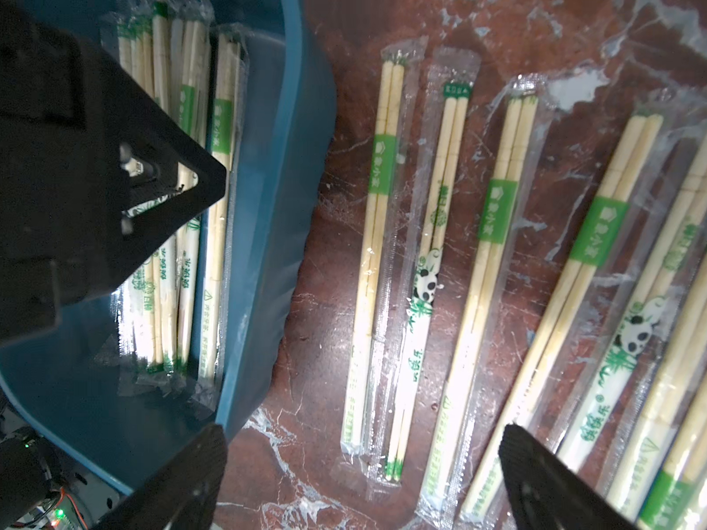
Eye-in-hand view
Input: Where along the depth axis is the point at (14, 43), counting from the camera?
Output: 6.3 cm
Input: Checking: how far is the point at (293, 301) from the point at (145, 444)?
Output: 10.8 cm
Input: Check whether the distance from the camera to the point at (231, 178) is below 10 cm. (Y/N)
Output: N
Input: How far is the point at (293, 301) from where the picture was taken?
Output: 18.4 cm
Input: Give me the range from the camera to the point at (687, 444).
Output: 12.7 cm
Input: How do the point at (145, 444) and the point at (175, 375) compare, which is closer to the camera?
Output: the point at (145, 444)
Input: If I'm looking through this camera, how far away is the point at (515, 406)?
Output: 14.7 cm
